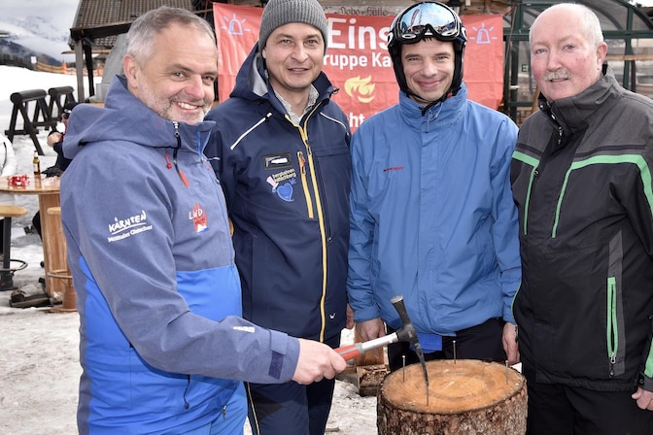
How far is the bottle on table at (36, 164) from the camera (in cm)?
776.2
